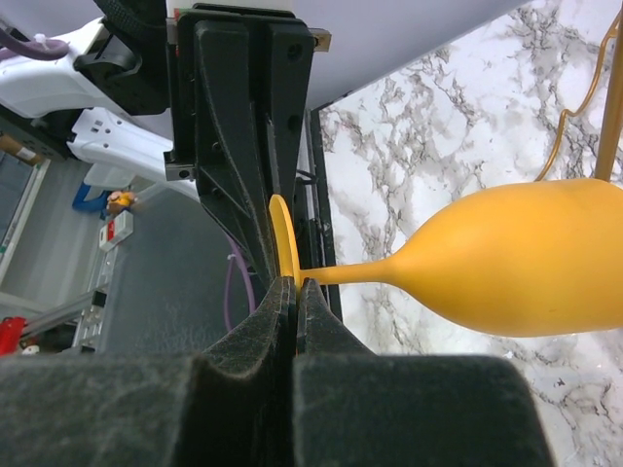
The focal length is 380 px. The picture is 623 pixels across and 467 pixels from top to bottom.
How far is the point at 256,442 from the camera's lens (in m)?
0.059

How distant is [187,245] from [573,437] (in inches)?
25.00

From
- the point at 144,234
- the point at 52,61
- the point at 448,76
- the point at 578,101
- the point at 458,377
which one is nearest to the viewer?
the point at 458,377

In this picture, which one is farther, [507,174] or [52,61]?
[507,174]

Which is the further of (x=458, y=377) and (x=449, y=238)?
(x=449, y=238)

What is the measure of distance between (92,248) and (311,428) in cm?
258.5

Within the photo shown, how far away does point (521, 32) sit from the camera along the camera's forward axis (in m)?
0.543

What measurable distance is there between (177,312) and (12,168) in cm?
190.6

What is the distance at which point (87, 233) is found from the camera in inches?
88.63

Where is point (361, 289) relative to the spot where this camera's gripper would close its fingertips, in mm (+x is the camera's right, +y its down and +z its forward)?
(67, 49, 345)

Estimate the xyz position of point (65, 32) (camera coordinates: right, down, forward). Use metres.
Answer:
(-0.395, -0.323, 0.598)

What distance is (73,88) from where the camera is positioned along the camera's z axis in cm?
34.1

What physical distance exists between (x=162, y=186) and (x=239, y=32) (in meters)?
0.789

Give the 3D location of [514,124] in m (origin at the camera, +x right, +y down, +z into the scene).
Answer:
(0.256, -0.144, 0.484)

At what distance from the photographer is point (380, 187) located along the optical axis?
552mm

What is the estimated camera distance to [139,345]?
0.673m

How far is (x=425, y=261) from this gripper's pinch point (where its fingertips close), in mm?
60

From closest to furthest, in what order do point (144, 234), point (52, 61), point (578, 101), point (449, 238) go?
point (449, 238) → point (52, 61) → point (578, 101) → point (144, 234)

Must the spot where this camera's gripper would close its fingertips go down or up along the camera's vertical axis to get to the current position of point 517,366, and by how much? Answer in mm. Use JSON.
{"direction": "down", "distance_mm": 107}

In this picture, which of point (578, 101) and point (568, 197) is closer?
point (568, 197)

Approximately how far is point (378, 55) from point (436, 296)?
60.7 cm

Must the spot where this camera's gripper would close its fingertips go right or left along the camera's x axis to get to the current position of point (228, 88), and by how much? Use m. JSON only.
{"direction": "left", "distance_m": 0.033}

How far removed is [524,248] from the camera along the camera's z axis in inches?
6.23

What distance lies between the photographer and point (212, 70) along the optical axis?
6.50 inches

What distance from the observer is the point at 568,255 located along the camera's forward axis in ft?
0.519

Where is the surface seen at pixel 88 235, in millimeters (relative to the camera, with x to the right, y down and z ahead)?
(-1349, -2, 2255)

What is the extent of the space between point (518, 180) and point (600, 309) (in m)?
0.324
